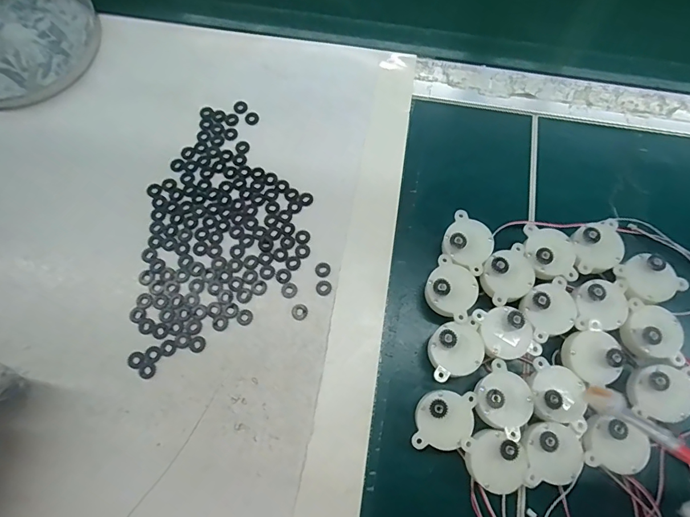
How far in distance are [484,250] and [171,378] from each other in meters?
0.219

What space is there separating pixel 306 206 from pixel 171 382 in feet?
0.490

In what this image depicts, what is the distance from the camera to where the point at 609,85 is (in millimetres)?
337

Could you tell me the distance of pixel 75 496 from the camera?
255mm

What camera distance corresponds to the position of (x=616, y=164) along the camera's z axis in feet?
1.036

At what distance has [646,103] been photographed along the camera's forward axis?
0.330 meters

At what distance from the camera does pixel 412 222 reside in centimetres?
30.5

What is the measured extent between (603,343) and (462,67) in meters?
0.239

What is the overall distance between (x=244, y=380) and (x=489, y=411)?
15.2 centimetres

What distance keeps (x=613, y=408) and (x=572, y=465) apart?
5.2 centimetres

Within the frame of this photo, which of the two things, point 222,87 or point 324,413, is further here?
point 222,87

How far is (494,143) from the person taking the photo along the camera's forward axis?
327 mm

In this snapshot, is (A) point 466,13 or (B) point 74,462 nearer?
(B) point 74,462

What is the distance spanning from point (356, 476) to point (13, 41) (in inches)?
16.93

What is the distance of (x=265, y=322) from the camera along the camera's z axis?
285mm

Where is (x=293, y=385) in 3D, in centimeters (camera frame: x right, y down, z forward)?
(-3.3, 8.2, 27.3)

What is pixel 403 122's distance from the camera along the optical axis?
0.331 metres

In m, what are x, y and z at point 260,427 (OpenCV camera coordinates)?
(-0.053, 0.105, 0.263)

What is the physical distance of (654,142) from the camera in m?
0.320

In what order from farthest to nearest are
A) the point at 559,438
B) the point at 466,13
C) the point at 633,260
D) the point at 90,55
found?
the point at 466,13 → the point at 90,55 → the point at 633,260 → the point at 559,438

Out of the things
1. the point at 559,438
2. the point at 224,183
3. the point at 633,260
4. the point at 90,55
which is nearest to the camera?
the point at 559,438

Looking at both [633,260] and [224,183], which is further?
[224,183]

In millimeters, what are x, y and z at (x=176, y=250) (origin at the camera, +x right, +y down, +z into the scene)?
(-118, -6, 300)
